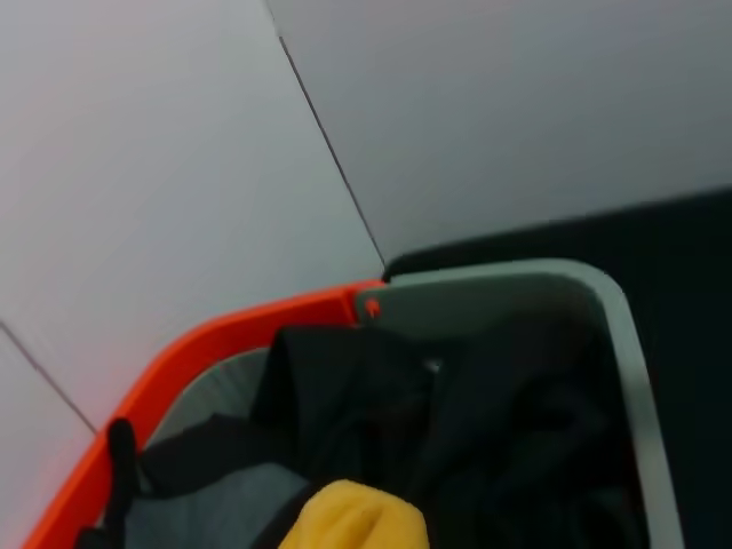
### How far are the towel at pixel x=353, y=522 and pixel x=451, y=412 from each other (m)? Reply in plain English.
Straight-line distance, the towel at pixel x=353, y=522 to pixel x=451, y=412: 0.070 meters.

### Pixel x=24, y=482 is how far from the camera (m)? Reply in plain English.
The distance from the camera to pixel x=24, y=482 is 0.321 meters.

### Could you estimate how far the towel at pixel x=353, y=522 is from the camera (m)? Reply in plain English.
In this image, the depth of the towel at pixel x=353, y=522 is roughly 0.238 meters.

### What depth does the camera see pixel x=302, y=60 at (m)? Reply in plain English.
Pixel x=302, y=60 lies at roughly 0.621 meters from the camera.

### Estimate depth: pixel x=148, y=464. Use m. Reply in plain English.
From the lens, pixel x=148, y=464 is about 0.356 meters away.

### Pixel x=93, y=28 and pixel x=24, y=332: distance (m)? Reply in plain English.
Between pixel x=93, y=28 and pixel x=24, y=332, the distance is 0.187 meters.

